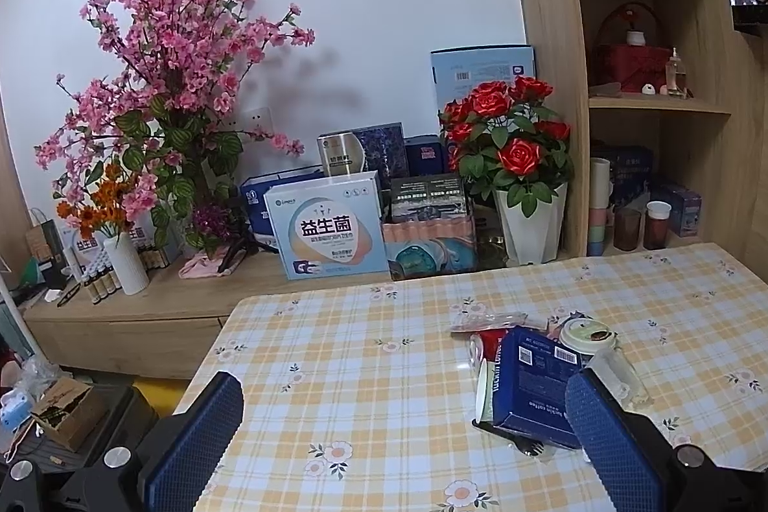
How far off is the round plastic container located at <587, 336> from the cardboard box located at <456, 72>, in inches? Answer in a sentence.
Measured in 3D, the distance from the cardboard box located at <456, 72> to the round plastic container located at <587, 336> is 28.9 inches.
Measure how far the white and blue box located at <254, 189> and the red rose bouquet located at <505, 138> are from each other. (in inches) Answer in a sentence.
The red rose bouquet located at <505, 138> lies at a distance from the white and blue box located at <254, 189> of about 28.8 inches.
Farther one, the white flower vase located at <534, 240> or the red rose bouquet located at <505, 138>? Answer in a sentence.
Of the white flower vase located at <534, 240> and the red rose bouquet located at <505, 138>, the more distant from the viewpoint is the white flower vase.
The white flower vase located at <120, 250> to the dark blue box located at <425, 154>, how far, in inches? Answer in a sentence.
The estimated distance from the dark blue box located at <425, 154> to the white flower vase located at <120, 250> is 38.0 inches.
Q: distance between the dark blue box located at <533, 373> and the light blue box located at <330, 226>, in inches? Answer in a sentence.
The light blue box located at <330, 226> lies at a distance from the dark blue box located at <533, 373> of about 24.2 inches.
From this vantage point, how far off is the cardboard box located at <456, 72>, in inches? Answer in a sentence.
From the viewpoint of this photo, the cardboard box located at <456, 72> is 37.1 inches away.
